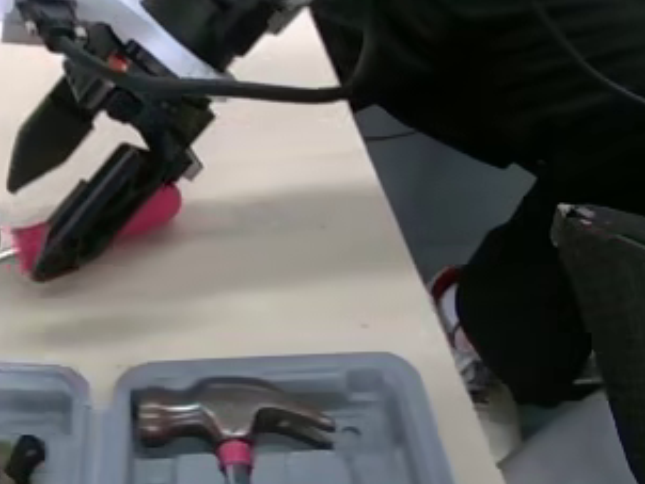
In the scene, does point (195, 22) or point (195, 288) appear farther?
point (195, 288)

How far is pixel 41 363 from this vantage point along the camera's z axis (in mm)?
356

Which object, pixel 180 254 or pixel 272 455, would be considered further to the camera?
pixel 180 254

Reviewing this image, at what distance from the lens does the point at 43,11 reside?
31.6 centimetres

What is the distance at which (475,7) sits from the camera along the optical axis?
907mm

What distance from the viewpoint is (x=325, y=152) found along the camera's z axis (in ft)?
1.599

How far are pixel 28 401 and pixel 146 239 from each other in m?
0.115

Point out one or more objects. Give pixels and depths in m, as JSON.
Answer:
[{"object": "hammer", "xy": [227, 416], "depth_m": 0.325}]

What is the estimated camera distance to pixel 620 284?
0.302 ft

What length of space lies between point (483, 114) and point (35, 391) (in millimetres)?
712

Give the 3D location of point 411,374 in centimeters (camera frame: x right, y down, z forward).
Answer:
(3.4, 5.1, 34.4)

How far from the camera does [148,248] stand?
413 mm

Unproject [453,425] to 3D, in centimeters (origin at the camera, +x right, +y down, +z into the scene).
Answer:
(5.0, 7.1, 34.6)

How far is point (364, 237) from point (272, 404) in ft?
0.425

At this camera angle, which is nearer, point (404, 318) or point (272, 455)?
point (272, 455)

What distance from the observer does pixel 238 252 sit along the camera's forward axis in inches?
16.45

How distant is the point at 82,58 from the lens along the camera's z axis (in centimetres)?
32.1

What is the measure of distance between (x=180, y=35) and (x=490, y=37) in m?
0.625
